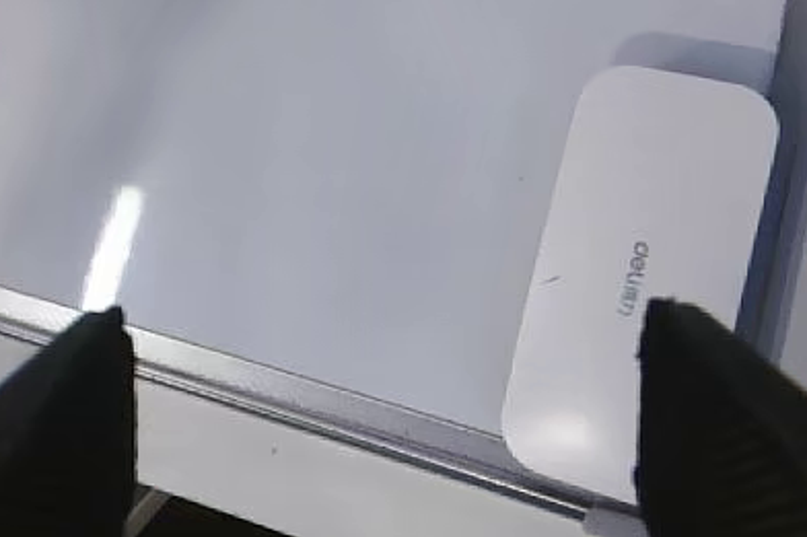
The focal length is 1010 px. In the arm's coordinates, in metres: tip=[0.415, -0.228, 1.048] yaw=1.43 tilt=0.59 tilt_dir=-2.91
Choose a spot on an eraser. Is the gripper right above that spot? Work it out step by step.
Eraser: pixel (633, 276)
Where the gripper would land: (521, 307)
Offset right in the image ≈ 0.034 m
Offset up in the image ≈ 0.009 m
Image right, in the arm's axes = (cos(yaw), sin(yaw)) = (cos(1.43), sin(1.43)) = (0.140, 0.990)
Image up, in the arm's axes = (-sin(yaw), cos(yaw)) = (-0.990, 0.140)
Move = offset right × image right + offset up × image up = 0.034 × (0.140, 0.990) + 0.009 × (-0.990, 0.140) = (-0.004, 0.035) m
New position = tip + move = (0.415, -0.228) + (-0.004, 0.035) = (0.411, -0.193) m
Distance to move = √((-0.004)² + 0.035²) = 0.035 m
Lined up (within 0.02 m)? 0.035 ≥ 0.02, so no
